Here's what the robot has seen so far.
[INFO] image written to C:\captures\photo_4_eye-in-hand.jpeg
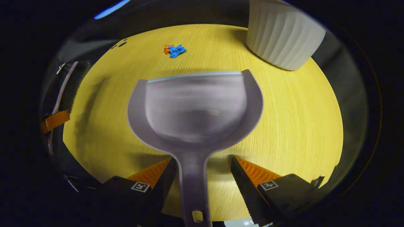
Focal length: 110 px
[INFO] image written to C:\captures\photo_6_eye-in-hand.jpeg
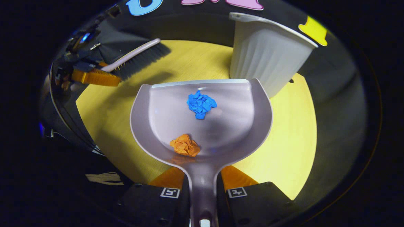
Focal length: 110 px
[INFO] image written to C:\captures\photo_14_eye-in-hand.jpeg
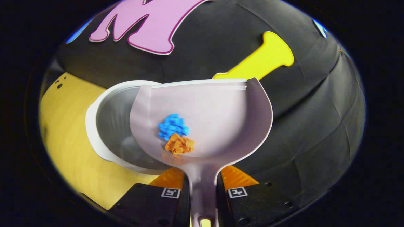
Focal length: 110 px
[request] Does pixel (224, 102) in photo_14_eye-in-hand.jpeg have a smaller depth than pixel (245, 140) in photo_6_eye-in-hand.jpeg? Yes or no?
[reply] No.
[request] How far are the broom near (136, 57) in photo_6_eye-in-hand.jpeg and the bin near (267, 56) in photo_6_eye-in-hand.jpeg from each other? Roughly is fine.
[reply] 0.25m.
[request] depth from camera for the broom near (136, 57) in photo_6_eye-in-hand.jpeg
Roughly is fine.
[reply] 0.16m.
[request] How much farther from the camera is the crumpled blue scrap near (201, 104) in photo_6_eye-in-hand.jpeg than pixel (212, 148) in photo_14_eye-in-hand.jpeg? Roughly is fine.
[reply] 0.02m.
